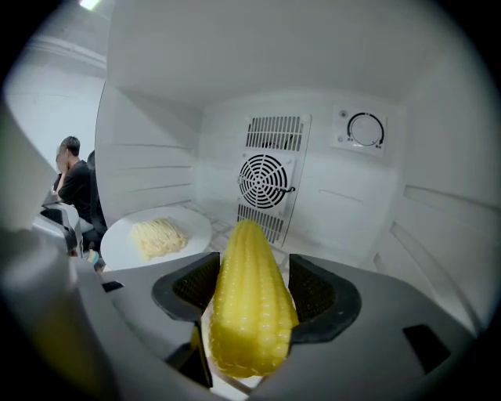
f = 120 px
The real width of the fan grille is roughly 7.7 centimetres.
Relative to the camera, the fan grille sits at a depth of 15.9 centimetres.
